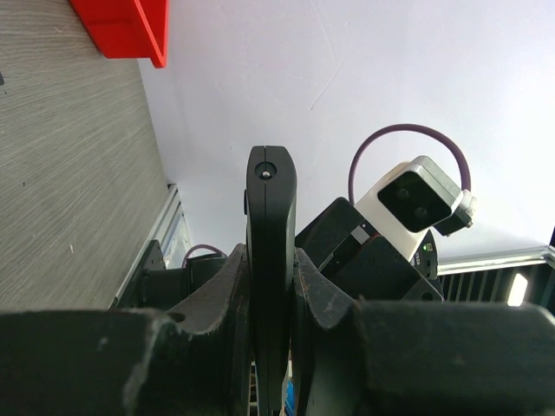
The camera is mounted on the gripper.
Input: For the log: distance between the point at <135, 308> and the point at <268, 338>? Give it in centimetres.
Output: Approx. 40.1 centimeters
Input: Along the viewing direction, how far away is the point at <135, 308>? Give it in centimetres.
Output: Approx. 44.8 centimeters
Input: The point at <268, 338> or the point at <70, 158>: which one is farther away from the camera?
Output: The point at <70, 158>
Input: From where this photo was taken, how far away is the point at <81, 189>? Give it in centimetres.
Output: Approx. 36.0 centimeters
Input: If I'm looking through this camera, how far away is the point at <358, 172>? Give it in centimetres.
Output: Approx. 76.6 centimeters
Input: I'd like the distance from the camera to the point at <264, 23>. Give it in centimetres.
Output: Approx. 61.8 centimeters
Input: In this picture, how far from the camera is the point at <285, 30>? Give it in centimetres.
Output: Approx. 62.5 centimeters
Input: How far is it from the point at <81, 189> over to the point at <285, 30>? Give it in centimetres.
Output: Approx. 46.5 centimeters
